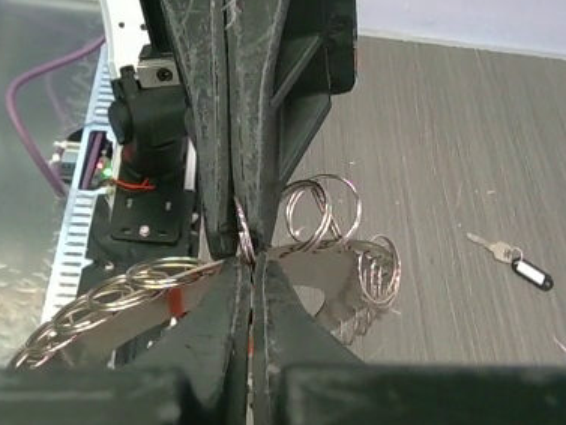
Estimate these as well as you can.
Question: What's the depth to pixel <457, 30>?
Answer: It's about 87.4 centimeters away.

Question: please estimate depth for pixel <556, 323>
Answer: The depth is 61.9 centimeters.

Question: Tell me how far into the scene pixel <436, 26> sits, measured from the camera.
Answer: About 86.5 centimeters from the camera.

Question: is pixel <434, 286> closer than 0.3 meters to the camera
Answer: No

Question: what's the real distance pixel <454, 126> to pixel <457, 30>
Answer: They're about 21.3 centimeters apart.

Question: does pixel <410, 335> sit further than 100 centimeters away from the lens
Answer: No

